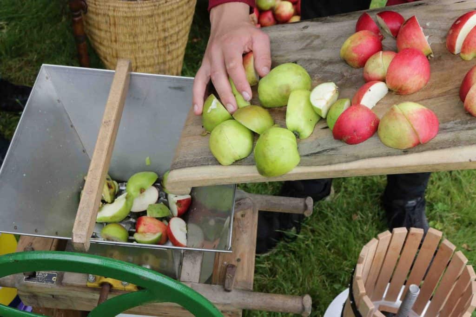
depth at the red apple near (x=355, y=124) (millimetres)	990
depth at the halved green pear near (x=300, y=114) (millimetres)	1038
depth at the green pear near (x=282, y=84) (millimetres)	1074
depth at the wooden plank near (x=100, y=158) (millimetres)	1089
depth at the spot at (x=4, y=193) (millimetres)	1123
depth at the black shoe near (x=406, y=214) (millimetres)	1611
